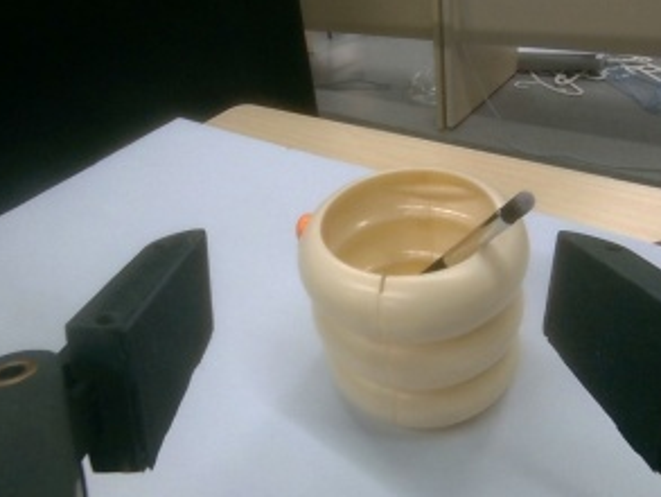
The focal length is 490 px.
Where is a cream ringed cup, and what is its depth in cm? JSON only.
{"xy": [411, 294], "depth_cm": 18.8}
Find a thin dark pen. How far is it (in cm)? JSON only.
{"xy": [479, 233], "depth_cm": 19.4}
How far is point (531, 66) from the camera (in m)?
2.087
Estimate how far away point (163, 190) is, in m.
0.478
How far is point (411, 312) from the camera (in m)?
0.189
